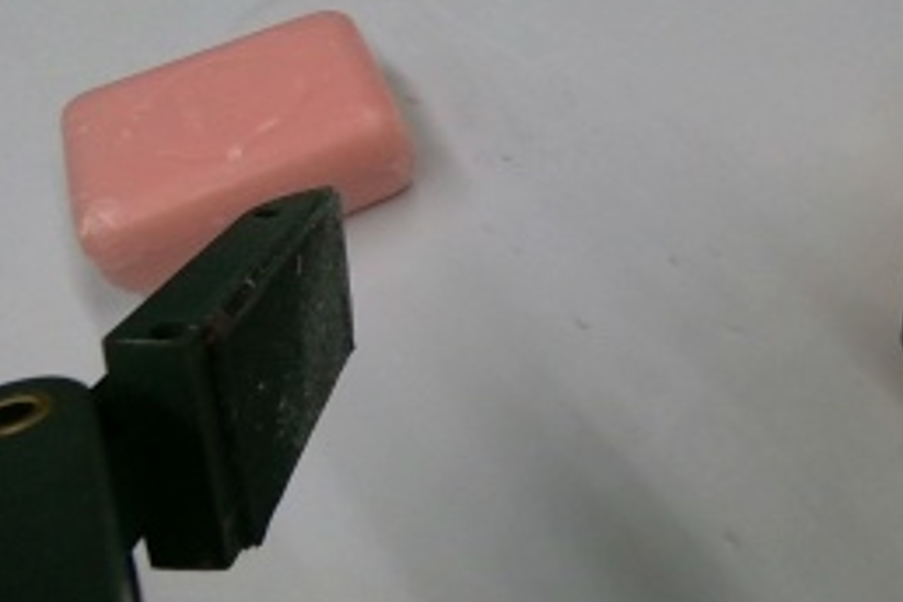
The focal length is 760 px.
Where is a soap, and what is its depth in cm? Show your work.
Position in the image: (236, 138)
Opposite edges: (70, 208), (391, 87)
Size in the image = sqrt((391 - 70)**2 + (208 - 87)**2) = 343 px
True size ~ 7.6 cm
Distance from the camera = focal length * true size / size in the image = 760 * 7.6 / 343 = 16.8 cm
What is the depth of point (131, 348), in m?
0.061
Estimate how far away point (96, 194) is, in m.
0.169
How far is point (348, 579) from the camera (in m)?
0.145
